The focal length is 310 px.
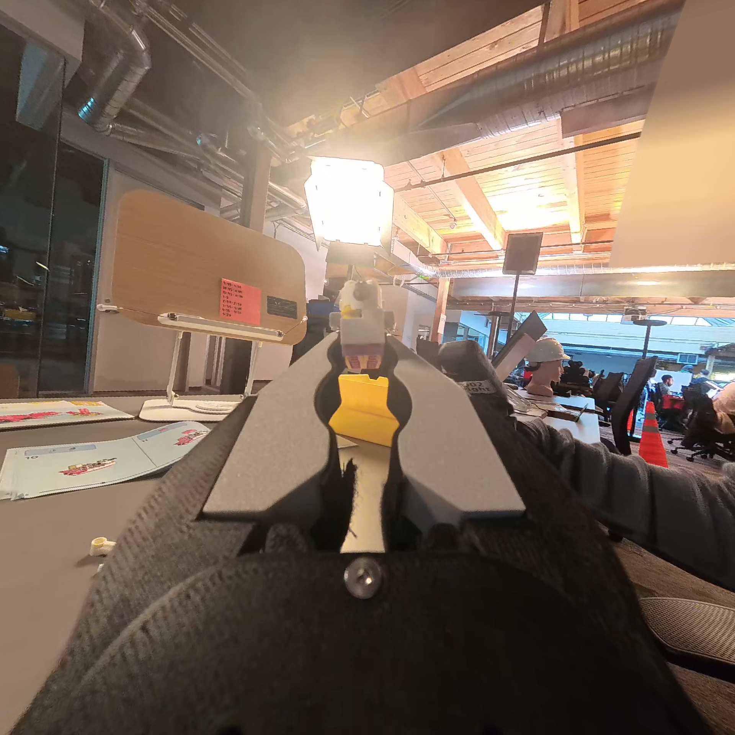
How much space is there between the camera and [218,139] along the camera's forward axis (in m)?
2.865

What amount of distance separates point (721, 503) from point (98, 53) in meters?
3.778

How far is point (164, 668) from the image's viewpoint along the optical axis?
4.1 centimetres

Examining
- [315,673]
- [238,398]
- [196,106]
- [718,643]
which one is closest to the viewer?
[315,673]

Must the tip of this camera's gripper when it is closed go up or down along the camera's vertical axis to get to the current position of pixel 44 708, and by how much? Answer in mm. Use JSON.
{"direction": "down", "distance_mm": 60}

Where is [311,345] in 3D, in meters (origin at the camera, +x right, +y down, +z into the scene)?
(-0.559, -0.223, 3.073)

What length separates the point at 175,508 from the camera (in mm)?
64

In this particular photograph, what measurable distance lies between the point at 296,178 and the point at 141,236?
3520 millimetres

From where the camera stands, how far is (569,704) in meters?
0.038

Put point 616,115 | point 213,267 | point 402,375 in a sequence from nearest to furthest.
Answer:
point 402,375
point 213,267
point 616,115

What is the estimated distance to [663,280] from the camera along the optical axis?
4599 millimetres

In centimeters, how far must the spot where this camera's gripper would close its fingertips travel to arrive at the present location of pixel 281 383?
6.3

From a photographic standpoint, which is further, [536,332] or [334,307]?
[334,307]

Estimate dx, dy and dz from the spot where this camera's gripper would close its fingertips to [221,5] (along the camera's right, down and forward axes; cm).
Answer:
(-104.3, -256.0, 204.4)

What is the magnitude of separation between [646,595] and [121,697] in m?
1.925

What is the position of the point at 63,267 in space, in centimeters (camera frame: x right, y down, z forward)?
(-311.2, -102.8, 315.5)

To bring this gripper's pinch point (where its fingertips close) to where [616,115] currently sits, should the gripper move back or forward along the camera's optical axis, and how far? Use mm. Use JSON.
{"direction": "forward", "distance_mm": 1852}

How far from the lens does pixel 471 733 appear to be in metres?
0.037

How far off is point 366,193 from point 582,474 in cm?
89.0

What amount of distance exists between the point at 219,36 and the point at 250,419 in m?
3.654

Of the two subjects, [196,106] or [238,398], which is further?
[196,106]

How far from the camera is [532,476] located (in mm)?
71

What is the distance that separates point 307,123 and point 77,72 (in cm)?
176.5

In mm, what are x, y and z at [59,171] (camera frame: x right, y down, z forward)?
(-3023, -1926, 3027)

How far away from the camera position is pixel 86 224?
3.205 metres

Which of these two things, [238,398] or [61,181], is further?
[61,181]

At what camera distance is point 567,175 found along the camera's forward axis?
345.0cm
